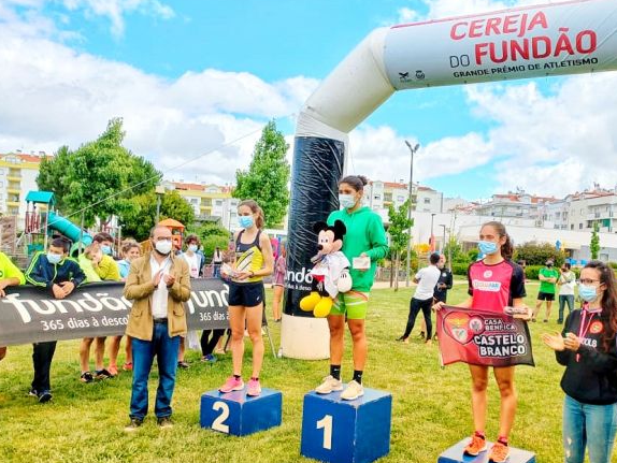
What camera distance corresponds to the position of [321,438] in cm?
456

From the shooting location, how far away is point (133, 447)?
4.80 metres

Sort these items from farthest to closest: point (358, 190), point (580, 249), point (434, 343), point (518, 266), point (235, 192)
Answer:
1. point (580, 249)
2. point (235, 192)
3. point (434, 343)
4. point (358, 190)
5. point (518, 266)

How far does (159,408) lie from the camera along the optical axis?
5428 millimetres

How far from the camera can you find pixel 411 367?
8357mm

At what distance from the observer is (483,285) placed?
13.7 ft

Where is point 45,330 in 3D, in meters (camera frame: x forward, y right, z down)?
(6.44, -3.03, 1.16)

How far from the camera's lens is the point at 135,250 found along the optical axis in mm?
7624

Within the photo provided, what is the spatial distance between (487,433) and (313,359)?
12.0 feet

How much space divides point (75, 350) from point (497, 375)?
24.9 ft

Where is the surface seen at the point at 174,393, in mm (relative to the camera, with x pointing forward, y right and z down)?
(6548, -1611, 1971)

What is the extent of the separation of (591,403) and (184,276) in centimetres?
384

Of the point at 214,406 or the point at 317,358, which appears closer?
the point at 214,406

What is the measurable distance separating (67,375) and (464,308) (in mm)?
5763

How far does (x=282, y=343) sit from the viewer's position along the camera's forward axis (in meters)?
8.67

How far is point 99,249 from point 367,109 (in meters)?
4.47

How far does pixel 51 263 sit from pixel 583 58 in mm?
6738

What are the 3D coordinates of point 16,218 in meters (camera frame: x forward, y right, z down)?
(30.68, -15.74, -0.63)

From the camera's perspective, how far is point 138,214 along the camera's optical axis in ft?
132

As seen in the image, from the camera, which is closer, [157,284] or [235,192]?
[157,284]

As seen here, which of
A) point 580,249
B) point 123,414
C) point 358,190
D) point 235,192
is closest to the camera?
point 358,190

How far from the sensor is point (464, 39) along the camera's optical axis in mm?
6659

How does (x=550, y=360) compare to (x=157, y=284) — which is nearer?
(x=157, y=284)
